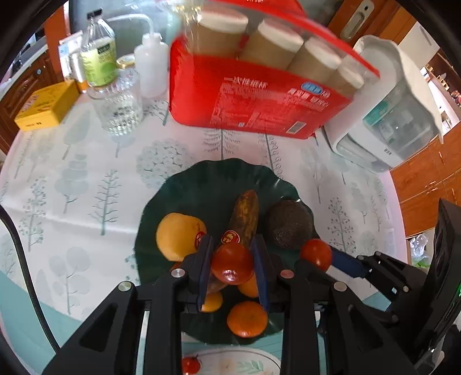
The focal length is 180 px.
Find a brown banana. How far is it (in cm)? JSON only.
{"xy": [246, 213], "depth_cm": 20.4}
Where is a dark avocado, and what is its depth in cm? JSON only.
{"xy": [289, 228], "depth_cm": 19.1}
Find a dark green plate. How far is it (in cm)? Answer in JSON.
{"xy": [213, 179], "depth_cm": 23.3}
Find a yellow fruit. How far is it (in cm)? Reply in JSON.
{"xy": [175, 234], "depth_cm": 16.3}
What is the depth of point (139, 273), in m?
0.160
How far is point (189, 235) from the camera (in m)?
0.166
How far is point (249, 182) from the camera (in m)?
0.246
